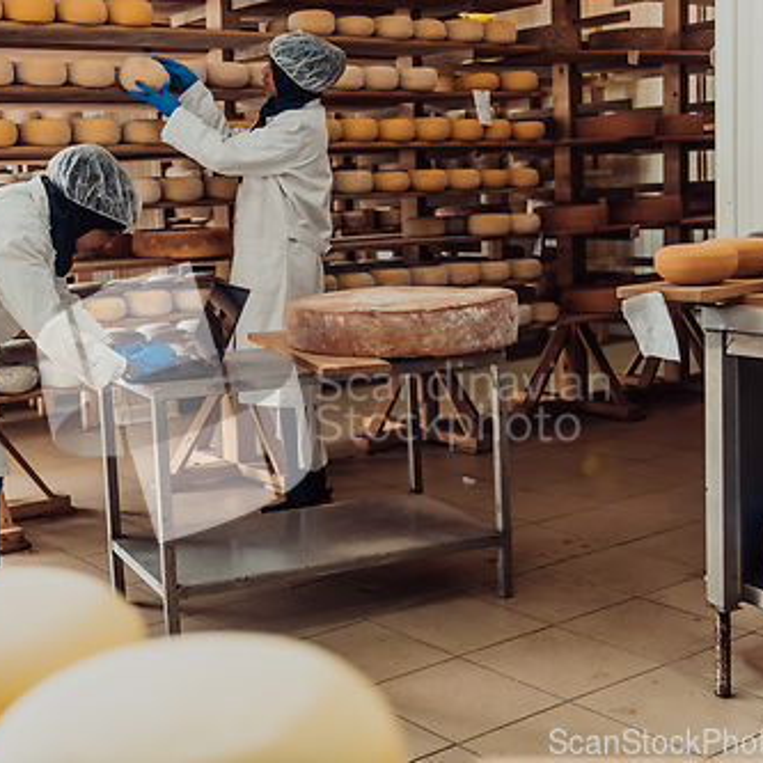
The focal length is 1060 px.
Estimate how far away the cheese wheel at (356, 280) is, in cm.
491.2
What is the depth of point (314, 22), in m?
4.75
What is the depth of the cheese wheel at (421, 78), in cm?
503.3
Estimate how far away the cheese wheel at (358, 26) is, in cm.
487.5
